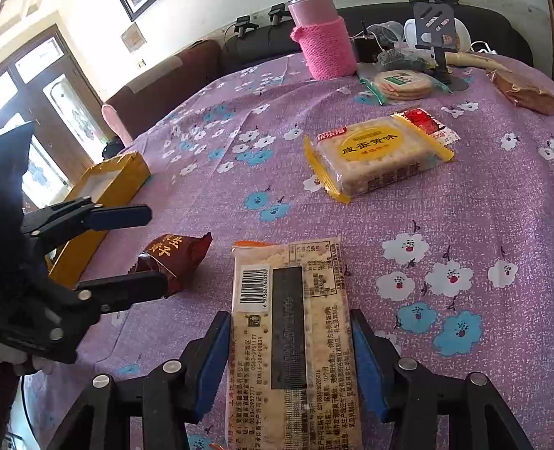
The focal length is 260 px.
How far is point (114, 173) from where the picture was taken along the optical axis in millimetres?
403

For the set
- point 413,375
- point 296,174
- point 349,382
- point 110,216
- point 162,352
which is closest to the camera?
point 413,375

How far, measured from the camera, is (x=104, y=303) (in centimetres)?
10.4

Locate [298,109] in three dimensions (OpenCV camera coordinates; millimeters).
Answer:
(26, -145, 299)

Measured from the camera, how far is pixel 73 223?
149mm

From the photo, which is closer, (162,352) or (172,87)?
(162,352)

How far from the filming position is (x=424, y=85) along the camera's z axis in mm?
234

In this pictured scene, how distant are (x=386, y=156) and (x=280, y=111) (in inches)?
7.45

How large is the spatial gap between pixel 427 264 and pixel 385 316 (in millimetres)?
39

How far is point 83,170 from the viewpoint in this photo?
253.4 cm

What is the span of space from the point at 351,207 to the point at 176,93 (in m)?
1.655

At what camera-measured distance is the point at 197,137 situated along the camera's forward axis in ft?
1.241

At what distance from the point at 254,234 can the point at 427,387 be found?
14.9cm

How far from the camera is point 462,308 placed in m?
0.098

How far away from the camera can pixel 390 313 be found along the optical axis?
0.114 m

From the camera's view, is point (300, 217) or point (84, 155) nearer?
point (300, 217)

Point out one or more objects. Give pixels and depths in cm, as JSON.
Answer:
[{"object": "long cracker pack", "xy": [291, 338], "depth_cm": 10.0}]

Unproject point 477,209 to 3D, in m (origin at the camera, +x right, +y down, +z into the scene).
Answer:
(0.129, -0.014, 0.128)
